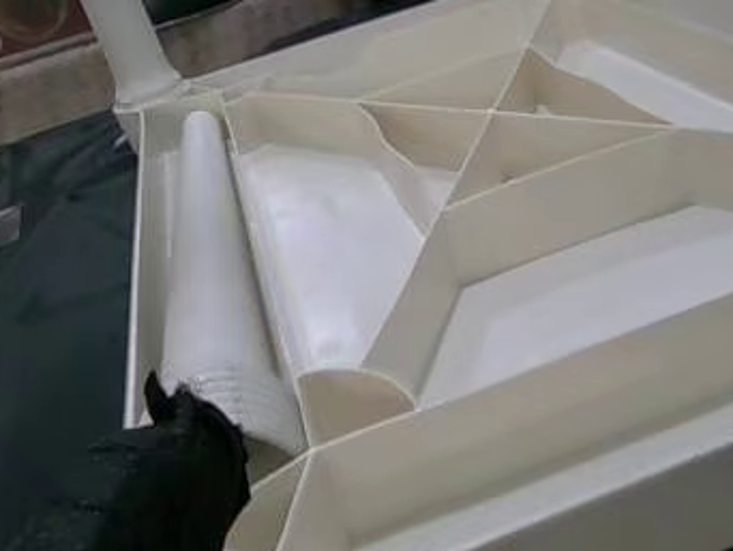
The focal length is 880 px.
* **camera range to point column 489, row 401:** 0.19 m
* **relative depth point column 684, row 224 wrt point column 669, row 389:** 0.10 m
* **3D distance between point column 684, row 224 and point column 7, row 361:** 0.30 m
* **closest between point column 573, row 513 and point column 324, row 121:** Point column 573, row 513
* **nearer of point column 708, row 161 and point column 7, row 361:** Point column 708, row 161
